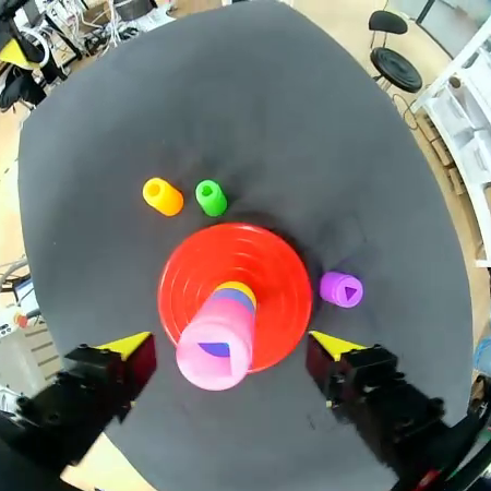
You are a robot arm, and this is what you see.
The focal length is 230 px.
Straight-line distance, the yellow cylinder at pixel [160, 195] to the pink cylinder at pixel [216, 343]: seventeen centimetres.
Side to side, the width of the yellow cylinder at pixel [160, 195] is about three centimetres.
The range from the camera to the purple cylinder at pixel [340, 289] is twenty-one centimetres.
